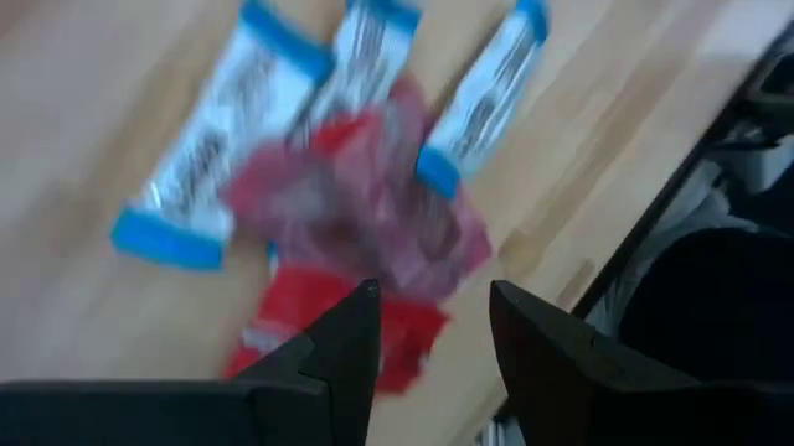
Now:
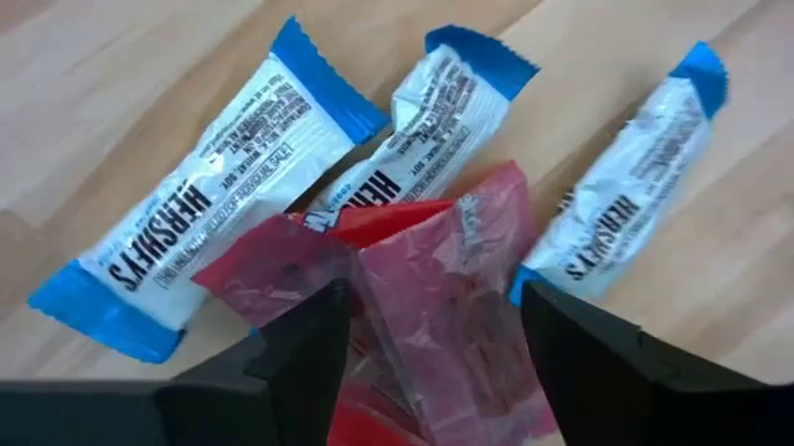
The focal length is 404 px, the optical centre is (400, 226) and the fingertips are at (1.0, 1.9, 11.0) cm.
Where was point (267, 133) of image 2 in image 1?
[254, 84]
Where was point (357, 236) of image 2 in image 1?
[331, 144]
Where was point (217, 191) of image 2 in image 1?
[231, 132]
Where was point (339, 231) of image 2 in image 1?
[321, 143]
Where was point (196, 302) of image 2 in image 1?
[231, 217]
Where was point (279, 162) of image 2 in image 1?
[268, 104]
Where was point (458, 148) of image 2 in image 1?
[384, 70]
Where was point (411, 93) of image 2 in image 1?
[344, 40]
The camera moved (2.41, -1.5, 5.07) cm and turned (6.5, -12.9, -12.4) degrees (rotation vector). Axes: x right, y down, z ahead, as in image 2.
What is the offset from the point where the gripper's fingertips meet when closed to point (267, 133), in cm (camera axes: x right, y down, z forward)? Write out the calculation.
Same point in image 1: (254, 84)
Lens distortion: small
Corrected for the turn = (254, 84) rotated by (-6.5, 12.9, 12.4) degrees = (379, 122)
Disparity in x = 379 − 267 = 112 px
Pixels from centre = 379 − 400 = -21 px
Depth = (focal length × move right − pixels from centre × move ahead) / disparity = (404 × 2.41 − (-21) × 5.07) / 112 = (973.64 − (-106.47)) / 112 = 1080.11 / 112 = 9.6 cm
Right of the camera = (x − centre x) × depth / focal length = (267 − 400) × 9.6 / 404 = -3.2 cm
Down from the camera = (y − centre y) × depth / focal length = (133 − 226) × 9.6 / 404 = -2.2 cm
From the fingertips = (right, down, depth) − fingertips = (-3.2, -2.2, 9.6) − (1.0, 1.9, 11.0) = (-4.2, -4.1, -1.4) cm
Is that point where the fingertips would close? no
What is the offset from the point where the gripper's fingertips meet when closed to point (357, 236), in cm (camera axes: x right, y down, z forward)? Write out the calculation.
Same point in image 1: (331, 144)
Lens distortion: small
Corrected for the turn = (331, 144) rotated by (-6.5, 12.9, 12.4) degrees = (436, 188)
Disparity in x = 436 − 357 = 79 px
Pixels from centre = 436 − 400 = 36 px
Depth = (focal length × move right − pixels from centre × move ahead) / disparity = (404 × 2.41 − 36 × 5.07) / 79 = (973.64 − 182.52) / 79 = 791.12 / 79 = 10.0 cm
Right of the camera = (x − centre x) × depth / focal length = (357 − 400) × 10.0 / 404 = -1.1 cm
Down from the camera = (y − centre y) × depth / focal length = (236 − 226) × 10.0 / 404 = 0.2 cm
From the fingertips = (right, down, depth) − fingertips = (-1.1, 0.2, 10.0) − (1.0, 1.9, 11.0) = (-2.1, -1.7, -1.0) cm
Is that point where the fingertips would close? no
